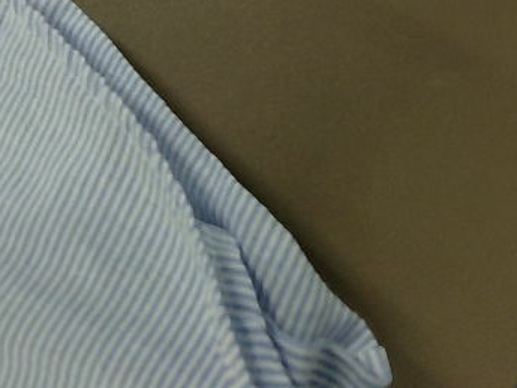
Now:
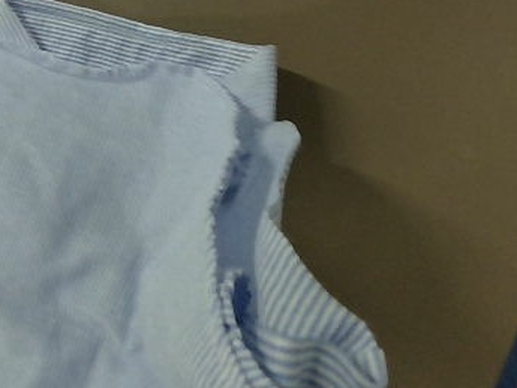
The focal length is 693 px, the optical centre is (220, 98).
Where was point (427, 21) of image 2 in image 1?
out of view
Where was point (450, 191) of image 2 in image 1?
[422, 135]
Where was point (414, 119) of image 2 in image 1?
[371, 10]
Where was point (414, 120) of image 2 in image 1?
[371, 12]
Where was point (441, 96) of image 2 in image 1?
out of view
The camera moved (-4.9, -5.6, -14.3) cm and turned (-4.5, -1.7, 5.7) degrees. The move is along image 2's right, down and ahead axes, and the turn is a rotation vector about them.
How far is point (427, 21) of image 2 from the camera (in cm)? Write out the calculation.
Match in image 1: out of view, so can't triangulate
Depth: about 33.8 cm
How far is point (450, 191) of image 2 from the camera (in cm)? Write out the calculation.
Match in image 1: (422, 135)
Lens distortion: small
Corrected for the turn = (422, 135) rotated by (4.5, 1.7, -5.7) degrees = (444, 59)
Parallax in y = 59 - 191 = -132 px
Pixels from centre = 59 - 98 = -39 px
Depth = (focal length * move down - pixels from centre * move ahead) / parallax = (693 * (-5.6) - (-39) * (-14.3)) / (-132) = (-3880.8 - 557.7) / (-132) = -4438.5 / (-132) = 33.6 cm
